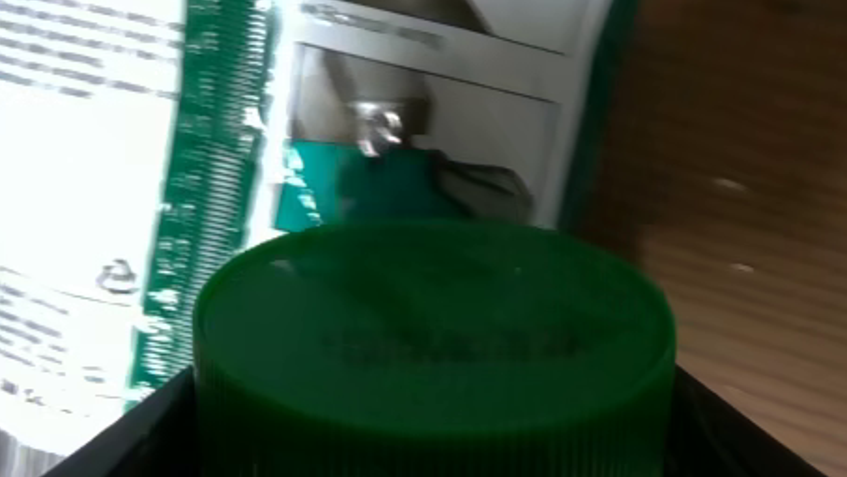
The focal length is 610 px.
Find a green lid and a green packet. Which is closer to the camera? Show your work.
Green lid: pixel (434, 354), depth ≈ 7.4 cm
Green packet: pixel (294, 49), depth ≈ 11.6 cm
Compare the depths: 7.4 < 11.6
Closer to the camera: green lid
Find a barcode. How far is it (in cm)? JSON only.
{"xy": [6, 464], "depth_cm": 14.1}
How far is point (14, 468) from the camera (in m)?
0.141
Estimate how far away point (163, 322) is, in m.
0.130
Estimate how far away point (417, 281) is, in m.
0.090
